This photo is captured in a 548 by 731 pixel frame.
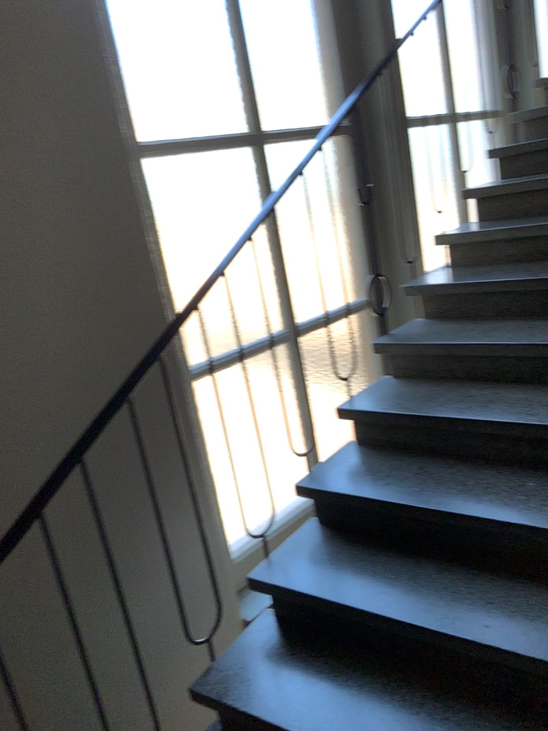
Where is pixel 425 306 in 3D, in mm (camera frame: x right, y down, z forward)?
(638, -247, 2698)

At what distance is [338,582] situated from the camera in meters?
1.86

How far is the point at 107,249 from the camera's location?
6.39 ft

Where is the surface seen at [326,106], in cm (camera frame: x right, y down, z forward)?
(25, -123, 304)

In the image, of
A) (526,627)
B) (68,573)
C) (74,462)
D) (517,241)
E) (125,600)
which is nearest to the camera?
(526,627)

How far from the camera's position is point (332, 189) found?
320 cm

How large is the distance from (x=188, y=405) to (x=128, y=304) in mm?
407

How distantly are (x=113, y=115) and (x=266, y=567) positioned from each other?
1.47 meters

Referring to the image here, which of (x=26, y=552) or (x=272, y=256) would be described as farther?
(x=272, y=256)

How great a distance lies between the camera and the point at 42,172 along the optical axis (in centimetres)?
177

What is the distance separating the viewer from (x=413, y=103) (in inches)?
144

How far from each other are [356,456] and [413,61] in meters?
2.52

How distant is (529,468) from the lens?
1.96m

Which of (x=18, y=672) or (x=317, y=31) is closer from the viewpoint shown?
(x=18, y=672)

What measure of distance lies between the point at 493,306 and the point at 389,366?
1.55ft

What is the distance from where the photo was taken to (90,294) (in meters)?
1.91

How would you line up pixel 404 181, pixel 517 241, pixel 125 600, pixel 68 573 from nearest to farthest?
pixel 68 573 < pixel 125 600 < pixel 517 241 < pixel 404 181

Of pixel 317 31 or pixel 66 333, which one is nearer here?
pixel 66 333

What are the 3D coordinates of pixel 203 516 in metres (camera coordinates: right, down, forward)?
(-0.25, 0.54, 2.28)

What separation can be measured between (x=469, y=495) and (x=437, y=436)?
0.31 meters

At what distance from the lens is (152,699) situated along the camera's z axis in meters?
2.17

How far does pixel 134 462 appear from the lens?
206cm

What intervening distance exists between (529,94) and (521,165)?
2.21ft
